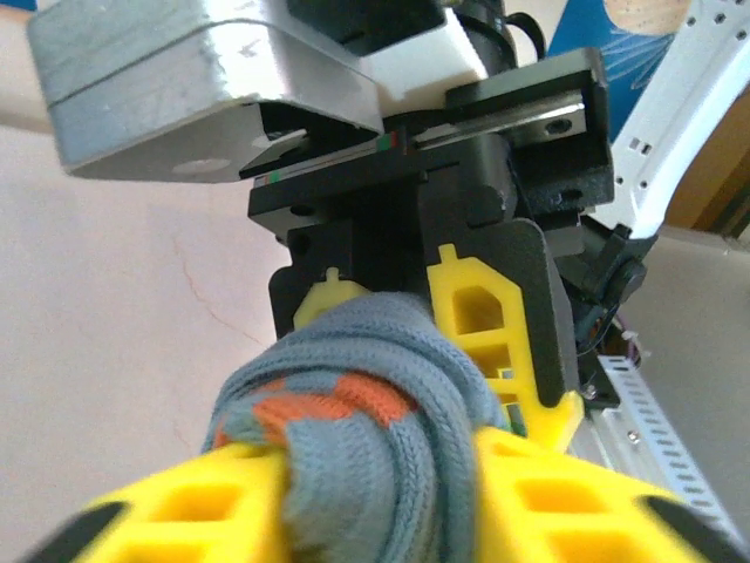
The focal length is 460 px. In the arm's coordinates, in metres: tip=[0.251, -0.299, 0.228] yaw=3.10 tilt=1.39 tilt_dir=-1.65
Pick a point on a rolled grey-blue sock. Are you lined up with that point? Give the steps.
Rolled grey-blue sock: pixel (375, 352)
Where the gripper would land if lowered vertically: (383, 452)
Offset right in the image ~ -0.006 m
Offset up in the image ~ 0.002 m
Image right, in the arm's axes = (cos(yaw), sin(yaw)) = (cos(3.10), sin(3.10)) = (-0.999, 0.042)
Image up, in the arm's axes = (-sin(yaw), cos(yaw)) = (-0.042, -0.999)
Move = offset right * image right + offset up * image up = -0.006 * (-0.999, 0.042) + 0.002 * (-0.042, -0.999) = (0.006, -0.002) m
New position = tip + move = (0.251, -0.299) + (0.006, -0.002) = (0.257, -0.301) m
Length of the move = sqrt(0.006**2 + (-0.002)**2) = 0.006 m
Lined up (within 0.02 m)? 0.006 < 0.02, so yes
